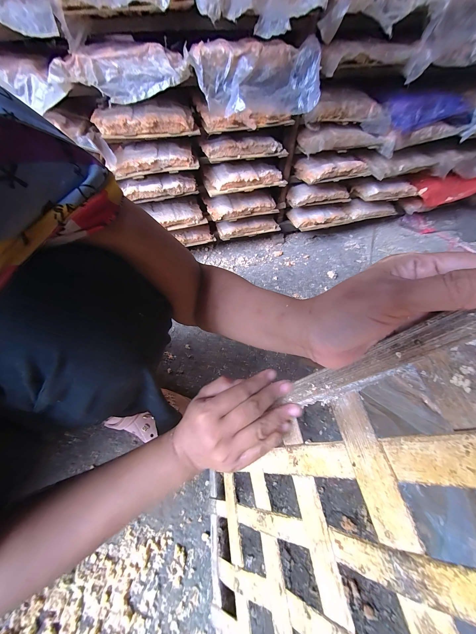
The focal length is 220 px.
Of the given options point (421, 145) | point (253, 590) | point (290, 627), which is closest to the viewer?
point (290, 627)

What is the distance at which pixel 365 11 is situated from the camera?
443 mm

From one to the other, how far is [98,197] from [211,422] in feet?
0.710

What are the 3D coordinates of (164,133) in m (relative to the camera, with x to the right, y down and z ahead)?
(-0.177, -0.444, 0.542)

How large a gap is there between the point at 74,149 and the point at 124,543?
569 mm

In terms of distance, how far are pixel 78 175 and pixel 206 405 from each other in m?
0.222

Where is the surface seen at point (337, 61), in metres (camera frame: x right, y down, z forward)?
(0.215, -0.553, 0.484)

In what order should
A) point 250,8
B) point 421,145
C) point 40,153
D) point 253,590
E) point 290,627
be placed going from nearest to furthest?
point 40,153, point 290,627, point 253,590, point 250,8, point 421,145

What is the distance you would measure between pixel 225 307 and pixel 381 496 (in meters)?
0.199

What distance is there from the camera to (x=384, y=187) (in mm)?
797

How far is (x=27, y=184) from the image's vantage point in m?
0.146

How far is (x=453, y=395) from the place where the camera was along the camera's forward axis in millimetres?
128

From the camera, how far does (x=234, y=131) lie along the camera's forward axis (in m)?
0.595

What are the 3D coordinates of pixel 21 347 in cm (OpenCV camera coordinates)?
(-13.4, 1.9, 13.9)

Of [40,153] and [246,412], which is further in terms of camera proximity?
[246,412]

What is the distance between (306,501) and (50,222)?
0.320m

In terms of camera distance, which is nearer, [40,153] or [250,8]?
[40,153]

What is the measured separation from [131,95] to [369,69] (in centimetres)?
57.6

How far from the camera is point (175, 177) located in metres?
0.664

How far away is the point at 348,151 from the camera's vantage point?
68.6 cm

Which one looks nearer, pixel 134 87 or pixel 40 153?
pixel 40 153

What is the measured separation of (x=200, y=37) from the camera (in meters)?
0.462

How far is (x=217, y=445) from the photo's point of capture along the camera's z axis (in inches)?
8.32
